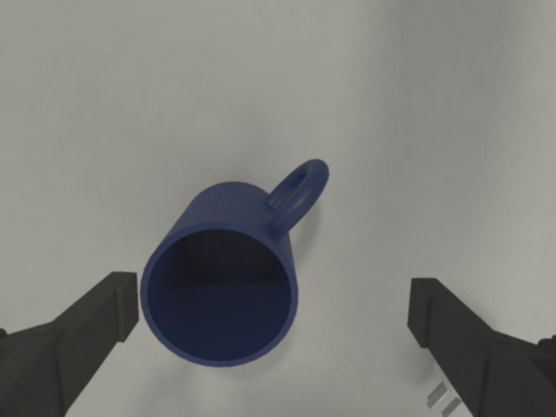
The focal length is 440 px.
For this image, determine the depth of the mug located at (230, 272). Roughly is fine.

267 millimeters

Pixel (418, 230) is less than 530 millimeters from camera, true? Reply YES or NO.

YES

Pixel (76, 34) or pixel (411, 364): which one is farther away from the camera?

Pixel (411, 364)

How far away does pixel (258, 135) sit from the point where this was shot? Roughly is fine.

252 millimeters

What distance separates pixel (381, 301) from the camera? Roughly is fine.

279 millimeters

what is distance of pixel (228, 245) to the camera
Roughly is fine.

263 millimeters

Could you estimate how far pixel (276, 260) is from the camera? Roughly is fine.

266 millimeters

